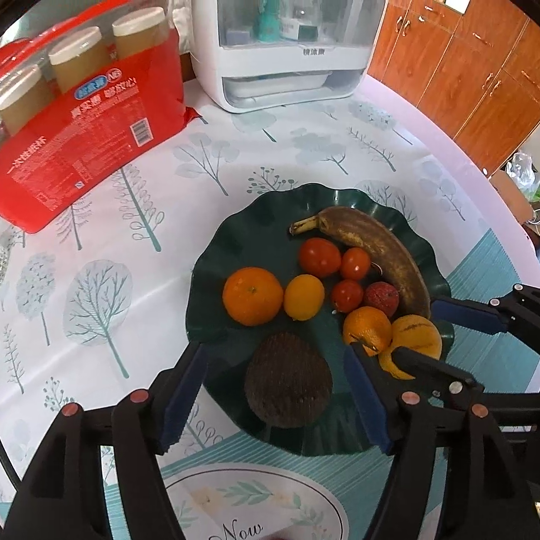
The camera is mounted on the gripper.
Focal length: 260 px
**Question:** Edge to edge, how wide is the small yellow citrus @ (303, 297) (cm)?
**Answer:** About 3.2 cm.

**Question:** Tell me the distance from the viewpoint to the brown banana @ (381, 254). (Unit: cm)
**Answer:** About 20.9 cm.

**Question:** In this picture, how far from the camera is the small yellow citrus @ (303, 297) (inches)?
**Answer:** About 7.6 in.

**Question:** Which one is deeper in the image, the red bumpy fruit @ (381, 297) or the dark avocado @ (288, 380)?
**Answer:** The red bumpy fruit.

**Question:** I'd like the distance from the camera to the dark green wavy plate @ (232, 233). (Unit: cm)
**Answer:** About 21.9 cm.

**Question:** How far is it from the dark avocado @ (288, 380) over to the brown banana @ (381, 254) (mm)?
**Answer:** About 135 mm.

